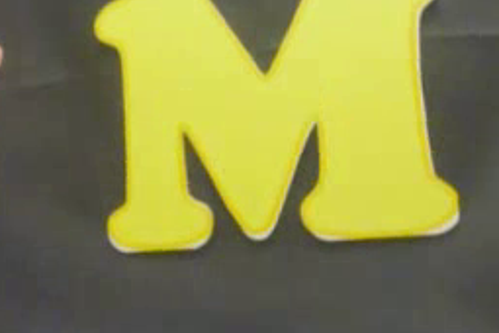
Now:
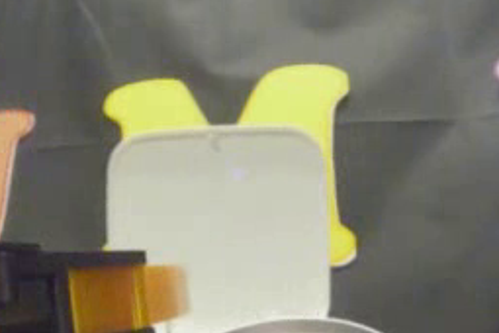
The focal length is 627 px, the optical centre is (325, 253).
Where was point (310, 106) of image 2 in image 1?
[386, 12]
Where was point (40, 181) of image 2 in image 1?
[16, 131]
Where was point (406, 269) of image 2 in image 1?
out of view
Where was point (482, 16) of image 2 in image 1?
out of view
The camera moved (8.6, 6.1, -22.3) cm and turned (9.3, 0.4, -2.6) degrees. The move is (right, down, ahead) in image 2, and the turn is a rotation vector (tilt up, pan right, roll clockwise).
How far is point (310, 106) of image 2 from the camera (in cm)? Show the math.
Match in image 1: (386, 12)
Lens distortion: too large to triangulate
Estimated depth ≈ 82.9 cm
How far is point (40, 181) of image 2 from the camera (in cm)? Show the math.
Match in image 1: (16, 131)
Lens distortion: too large to triangulate
Estimated depth ≈ 87.4 cm
